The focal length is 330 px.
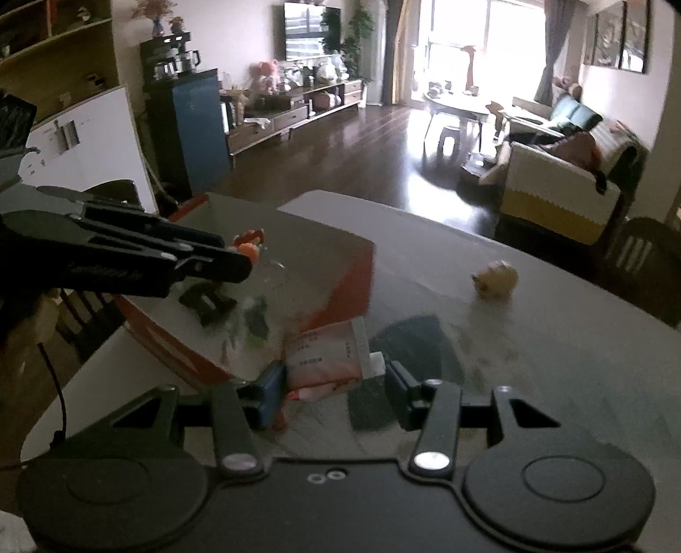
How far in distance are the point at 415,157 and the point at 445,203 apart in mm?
850

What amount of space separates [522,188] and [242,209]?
1.717 meters

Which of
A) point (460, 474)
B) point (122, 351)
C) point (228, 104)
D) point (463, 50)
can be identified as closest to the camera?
point (460, 474)

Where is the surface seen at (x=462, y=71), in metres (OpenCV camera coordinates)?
(1.686, -2.871, 3.670)

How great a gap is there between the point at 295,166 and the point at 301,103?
954 mm

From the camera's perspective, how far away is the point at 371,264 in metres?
0.384

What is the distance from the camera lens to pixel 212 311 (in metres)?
0.401

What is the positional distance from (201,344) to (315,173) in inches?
91.31

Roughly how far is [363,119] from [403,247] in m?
3.712

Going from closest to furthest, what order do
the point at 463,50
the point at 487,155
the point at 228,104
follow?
the point at 228,104
the point at 487,155
the point at 463,50

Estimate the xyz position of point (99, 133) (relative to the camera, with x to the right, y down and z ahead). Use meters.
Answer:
(-1.366, -0.846, 1.351)

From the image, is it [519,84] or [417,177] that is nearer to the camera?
[417,177]

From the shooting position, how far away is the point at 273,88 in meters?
2.794

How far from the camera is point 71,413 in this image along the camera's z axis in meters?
0.294

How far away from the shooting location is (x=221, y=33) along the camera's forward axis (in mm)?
2085

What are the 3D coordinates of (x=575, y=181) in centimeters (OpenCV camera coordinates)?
(129.6, -54.7, 140.5)

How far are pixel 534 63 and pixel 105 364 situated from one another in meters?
5.005

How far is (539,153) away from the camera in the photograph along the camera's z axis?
1474 mm

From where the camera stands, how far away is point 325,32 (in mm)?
3188

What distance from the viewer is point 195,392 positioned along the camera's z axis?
34.3cm

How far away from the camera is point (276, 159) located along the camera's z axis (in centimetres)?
273.8

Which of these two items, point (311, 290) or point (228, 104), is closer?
point (311, 290)

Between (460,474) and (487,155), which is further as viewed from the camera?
(487,155)
